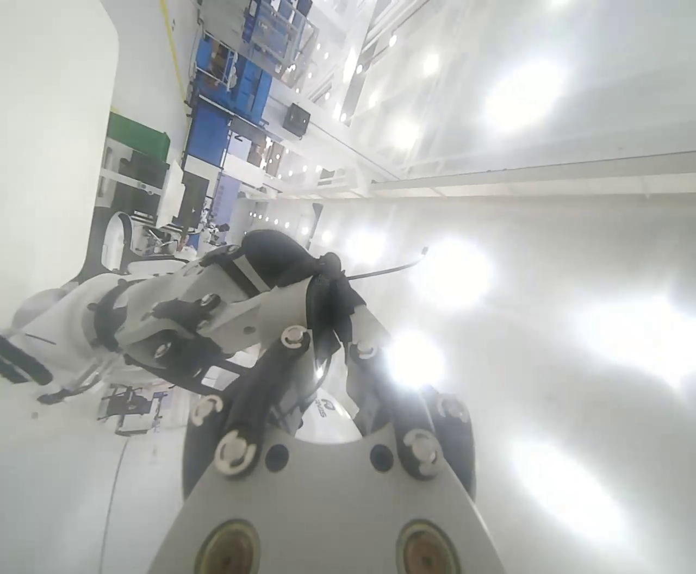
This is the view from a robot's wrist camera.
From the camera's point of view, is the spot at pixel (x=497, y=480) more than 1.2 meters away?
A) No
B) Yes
B)
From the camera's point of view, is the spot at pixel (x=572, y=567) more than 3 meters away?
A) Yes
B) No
B)
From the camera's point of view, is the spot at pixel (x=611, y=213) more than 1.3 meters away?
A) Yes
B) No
A)
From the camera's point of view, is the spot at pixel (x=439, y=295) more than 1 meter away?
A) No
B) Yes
B)
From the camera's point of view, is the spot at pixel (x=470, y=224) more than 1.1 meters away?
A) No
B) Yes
B)
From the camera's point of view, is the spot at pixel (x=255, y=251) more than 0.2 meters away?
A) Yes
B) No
B)
